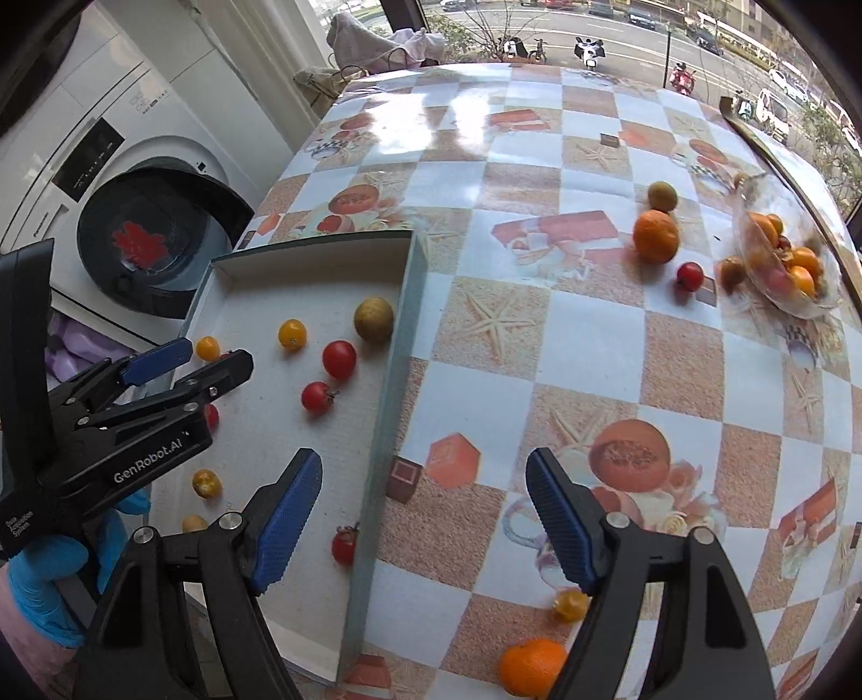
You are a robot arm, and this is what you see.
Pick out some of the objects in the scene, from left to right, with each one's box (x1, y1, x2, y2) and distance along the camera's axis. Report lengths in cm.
1. white shallow box: [149, 231, 427, 683], 25.1 cm
2. brown round fruit: [182, 514, 208, 533], 18.6 cm
3. brown round fruit: [192, 469, 222, 499], 19.6 cm
4. red cherry tomato: [301, 381, 335, 414], 19.7 cm
5. red cherry tomato: [322, 340, 357, 380], 19.8 cm
6. red cherry tomato: [331, 527, 358, 566], 16.3 cm
7. brown round fruit: [354, 297, 394, 344], 19.8 cm
8. orange fruit: [632, 209, 679, 264], 16.1 cm
9. brown round fruit: [647, 181, 678, 213], 17.8 cm
10. red cherry tomato: [677, 262, 704, 292], 15.7 cm

